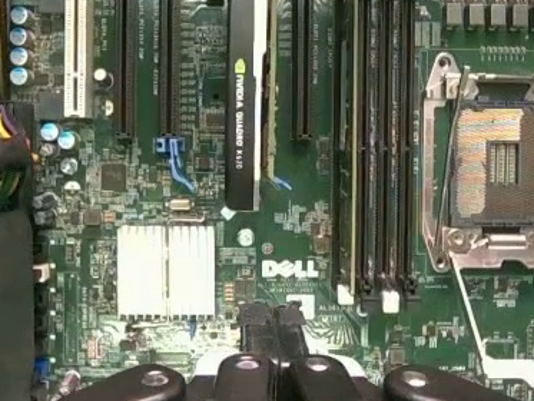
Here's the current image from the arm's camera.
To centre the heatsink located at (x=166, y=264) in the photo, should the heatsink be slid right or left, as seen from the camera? right
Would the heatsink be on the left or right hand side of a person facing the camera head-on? right
